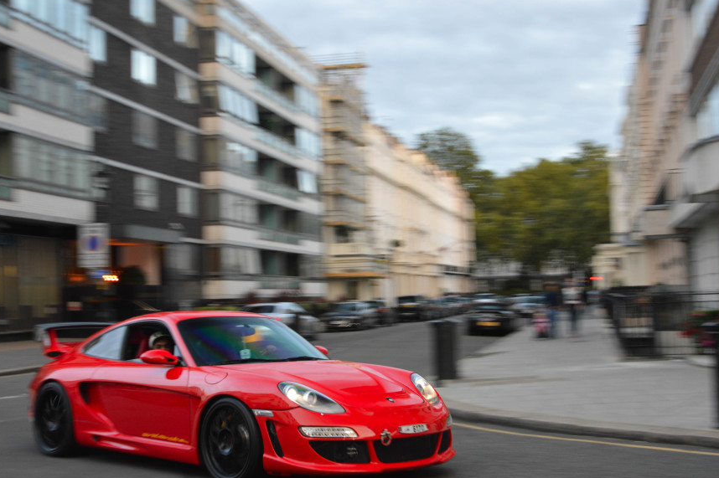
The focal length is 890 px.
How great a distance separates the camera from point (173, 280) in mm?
40952

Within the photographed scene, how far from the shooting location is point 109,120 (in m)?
39.1

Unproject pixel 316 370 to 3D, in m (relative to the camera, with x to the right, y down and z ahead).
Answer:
(-0.33, 1.01, 6.81)

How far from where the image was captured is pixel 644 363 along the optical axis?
57.1ft

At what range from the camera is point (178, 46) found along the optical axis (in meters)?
46.4

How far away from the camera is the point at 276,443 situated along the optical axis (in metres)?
6.19

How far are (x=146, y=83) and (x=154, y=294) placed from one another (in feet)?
39.5

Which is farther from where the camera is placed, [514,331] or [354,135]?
[354,135]

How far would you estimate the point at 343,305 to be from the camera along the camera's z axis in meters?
45.0

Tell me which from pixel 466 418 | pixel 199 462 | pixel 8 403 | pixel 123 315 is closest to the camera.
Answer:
pixel 199 462

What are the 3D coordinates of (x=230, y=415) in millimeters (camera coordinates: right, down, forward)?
(-938, 1291, 6497)

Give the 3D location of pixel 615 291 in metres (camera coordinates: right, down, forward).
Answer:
(9.18, 1.90, 31.76)

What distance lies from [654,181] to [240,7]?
2693 centimetres

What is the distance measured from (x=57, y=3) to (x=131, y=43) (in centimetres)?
818

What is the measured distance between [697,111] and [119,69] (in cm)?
2583

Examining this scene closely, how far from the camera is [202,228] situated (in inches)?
1918

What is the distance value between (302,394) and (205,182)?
144ft

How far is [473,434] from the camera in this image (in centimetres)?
947

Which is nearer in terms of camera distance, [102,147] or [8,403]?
[8,403]

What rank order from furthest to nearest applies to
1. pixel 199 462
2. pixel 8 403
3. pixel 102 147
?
pixel 102 147
pixel 8 403
pixel 199 462

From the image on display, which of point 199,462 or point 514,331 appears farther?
point 514,331

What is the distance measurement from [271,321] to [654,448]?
386cm

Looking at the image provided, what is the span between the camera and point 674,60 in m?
30.2
